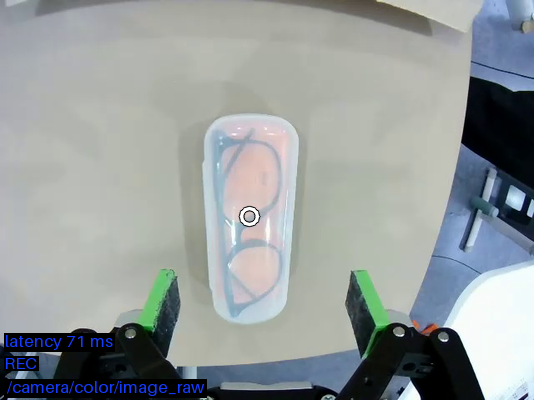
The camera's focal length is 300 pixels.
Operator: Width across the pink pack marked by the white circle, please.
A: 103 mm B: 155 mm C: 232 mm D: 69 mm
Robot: D
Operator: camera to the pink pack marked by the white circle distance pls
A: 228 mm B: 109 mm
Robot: A
